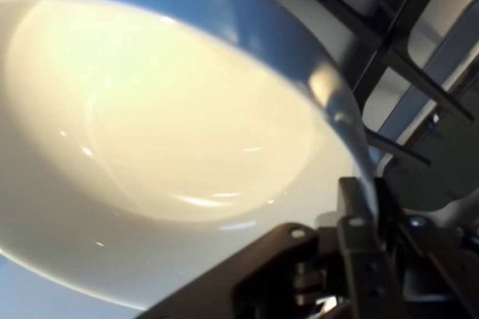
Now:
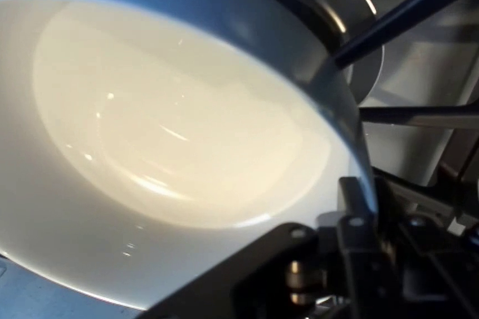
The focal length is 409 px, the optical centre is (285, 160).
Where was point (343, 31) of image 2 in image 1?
out of view
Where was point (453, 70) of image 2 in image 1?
out of view
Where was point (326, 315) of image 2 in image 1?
on the gripper
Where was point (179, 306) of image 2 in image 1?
on the gripper
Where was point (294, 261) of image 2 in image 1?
on the gripper
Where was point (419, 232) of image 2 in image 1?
on the gripper
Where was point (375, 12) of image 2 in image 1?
out of view
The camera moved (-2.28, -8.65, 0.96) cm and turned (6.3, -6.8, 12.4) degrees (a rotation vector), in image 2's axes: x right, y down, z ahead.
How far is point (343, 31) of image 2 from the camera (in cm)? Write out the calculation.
In image 1: out of view, so can't triangulate
Depth ≈ 24.5 cm
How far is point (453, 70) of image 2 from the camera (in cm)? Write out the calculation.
In image 1: out of view, so can't triangulate
Depth ≈ 25.6 cm
